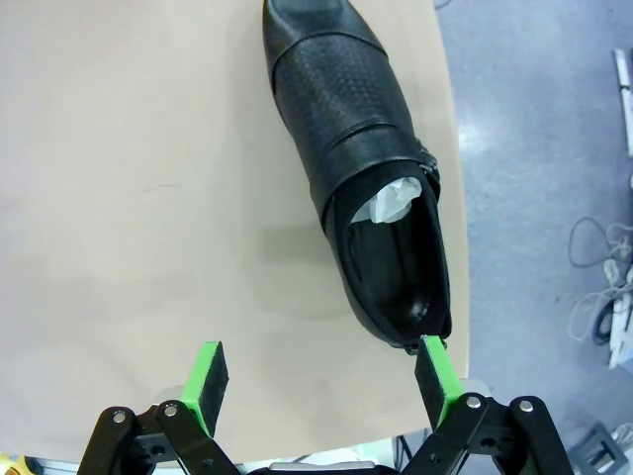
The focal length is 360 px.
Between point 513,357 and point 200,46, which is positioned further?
point 513,357

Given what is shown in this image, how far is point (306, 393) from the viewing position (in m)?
0.322

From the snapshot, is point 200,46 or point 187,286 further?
point 187,286

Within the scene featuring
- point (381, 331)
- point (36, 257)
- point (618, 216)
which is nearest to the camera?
point (381, 331)

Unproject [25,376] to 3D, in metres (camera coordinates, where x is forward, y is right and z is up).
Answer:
(0.296, -0.337, -0.153)

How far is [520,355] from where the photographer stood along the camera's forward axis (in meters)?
1.439

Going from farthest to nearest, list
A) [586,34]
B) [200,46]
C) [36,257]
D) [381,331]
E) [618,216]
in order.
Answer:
[618,216] → [586,34] → [36,257] → [200,46] → [381,331]

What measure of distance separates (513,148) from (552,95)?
0.322 m

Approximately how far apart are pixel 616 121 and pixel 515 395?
4.709ft

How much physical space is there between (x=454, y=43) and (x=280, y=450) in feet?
4.275

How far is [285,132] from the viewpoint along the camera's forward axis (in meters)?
0.257

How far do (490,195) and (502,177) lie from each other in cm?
8.9

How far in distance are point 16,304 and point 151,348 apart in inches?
6.42

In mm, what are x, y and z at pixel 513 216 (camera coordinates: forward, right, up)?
(1254, 770, 110)

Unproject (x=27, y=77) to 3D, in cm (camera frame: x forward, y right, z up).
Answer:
(21.8, -25.8, 14.9)

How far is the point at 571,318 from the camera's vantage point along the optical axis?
1.415m

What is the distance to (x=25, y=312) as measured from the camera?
10.86 inches

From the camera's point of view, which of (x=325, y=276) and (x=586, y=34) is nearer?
(x=325, y=276)

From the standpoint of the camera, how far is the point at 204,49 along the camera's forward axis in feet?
0.768

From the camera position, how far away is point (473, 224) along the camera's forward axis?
49.09 inches

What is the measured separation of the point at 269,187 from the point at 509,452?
23.2cm

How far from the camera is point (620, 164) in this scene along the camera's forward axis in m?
1.233

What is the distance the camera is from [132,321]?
0.287 meters
